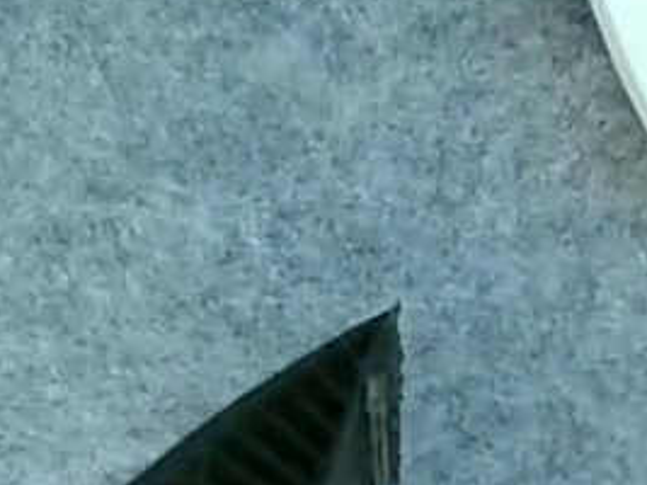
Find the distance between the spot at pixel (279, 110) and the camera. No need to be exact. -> Approximately 19 cm.
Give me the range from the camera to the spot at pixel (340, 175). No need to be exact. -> Approximately 19 cm.
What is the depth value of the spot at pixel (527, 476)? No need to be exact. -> Approximately 19 cm.
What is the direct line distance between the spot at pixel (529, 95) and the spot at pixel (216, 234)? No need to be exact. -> Approximately 6 cm.
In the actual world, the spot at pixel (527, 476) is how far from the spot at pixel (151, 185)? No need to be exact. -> Approximately 8 cm.
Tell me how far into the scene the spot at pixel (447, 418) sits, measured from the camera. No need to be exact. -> Approximately 20 cm.
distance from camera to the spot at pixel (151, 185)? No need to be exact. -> Approximately 20 cm.
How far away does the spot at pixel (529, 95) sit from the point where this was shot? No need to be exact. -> Approximately 18 cm.
